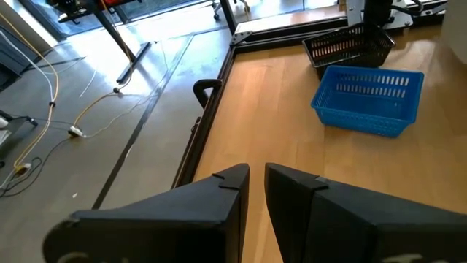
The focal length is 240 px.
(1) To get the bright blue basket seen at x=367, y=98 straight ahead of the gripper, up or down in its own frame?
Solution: down
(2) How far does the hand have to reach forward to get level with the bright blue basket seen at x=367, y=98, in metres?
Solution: 0.371m
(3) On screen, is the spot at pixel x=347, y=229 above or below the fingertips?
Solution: below
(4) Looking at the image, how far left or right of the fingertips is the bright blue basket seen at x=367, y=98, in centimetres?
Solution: 25.1cm to the right
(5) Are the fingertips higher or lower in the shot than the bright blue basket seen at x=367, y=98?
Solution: lower
